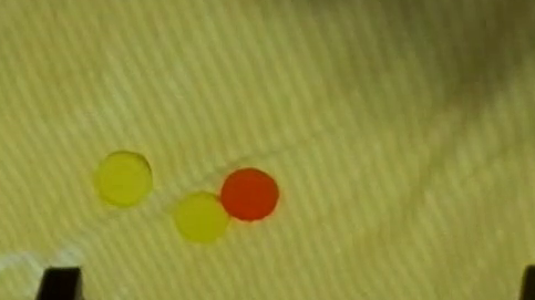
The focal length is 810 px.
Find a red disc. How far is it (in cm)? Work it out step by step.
Location: (249, 193)
Edge pixels: (219, 195), (278, 195)
Apparent span = 278 - 219 = 59 px
Real span ≈ 3.3 cm
Depth = focal length * real span / apparent span = 810 * 3.3 / 59 = 45.3 cm
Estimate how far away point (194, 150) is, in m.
0.46
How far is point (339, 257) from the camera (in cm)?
46.7
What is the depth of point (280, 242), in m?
0.47
